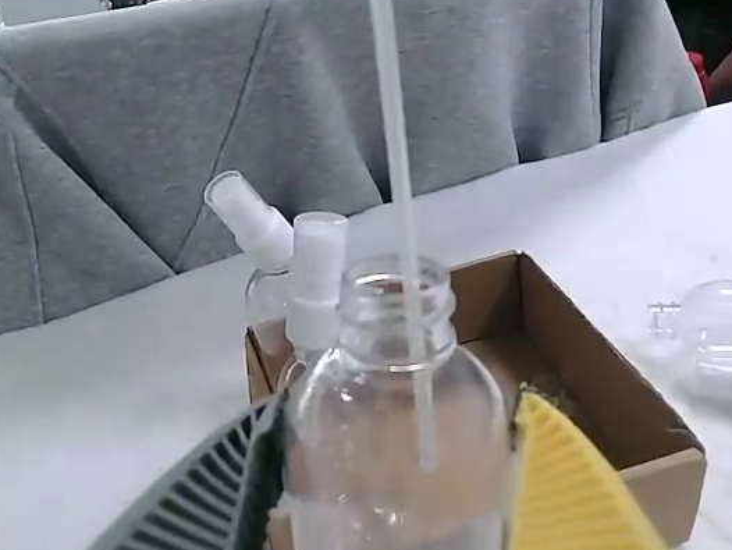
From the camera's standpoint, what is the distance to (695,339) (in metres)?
0.34

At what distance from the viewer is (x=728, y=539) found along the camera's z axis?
0.24m

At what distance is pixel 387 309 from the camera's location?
111 millimetres

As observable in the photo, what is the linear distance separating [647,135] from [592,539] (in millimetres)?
559

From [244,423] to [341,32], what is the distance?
38.9cm

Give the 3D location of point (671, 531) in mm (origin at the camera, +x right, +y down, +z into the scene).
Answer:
(113, 95, 234)

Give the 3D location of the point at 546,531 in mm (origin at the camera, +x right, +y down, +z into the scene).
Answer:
(25, 35, 87)

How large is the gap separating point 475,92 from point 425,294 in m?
0.42

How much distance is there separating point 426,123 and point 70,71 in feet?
0.83

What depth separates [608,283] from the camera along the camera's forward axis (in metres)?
0.40

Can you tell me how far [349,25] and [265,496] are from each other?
40.4 cm

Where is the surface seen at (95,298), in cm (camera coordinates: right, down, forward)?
(-20.6, 1.8, 47.4)

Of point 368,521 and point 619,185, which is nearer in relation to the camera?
point 368,521

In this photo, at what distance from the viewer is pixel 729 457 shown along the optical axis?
0.28 m

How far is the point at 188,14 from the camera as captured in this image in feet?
1.33

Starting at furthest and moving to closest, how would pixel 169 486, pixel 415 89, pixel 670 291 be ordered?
pixel 415 89, pixel 670 291, pixel 169 486

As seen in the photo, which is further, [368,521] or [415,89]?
[415,89]

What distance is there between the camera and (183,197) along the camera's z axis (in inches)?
18.25

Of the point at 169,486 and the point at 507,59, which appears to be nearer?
the point at 169,486

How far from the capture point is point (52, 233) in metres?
0.43

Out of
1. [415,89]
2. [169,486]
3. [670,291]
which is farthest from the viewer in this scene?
[415,89]

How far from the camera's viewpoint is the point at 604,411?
0.924 feet

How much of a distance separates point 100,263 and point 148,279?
37mm
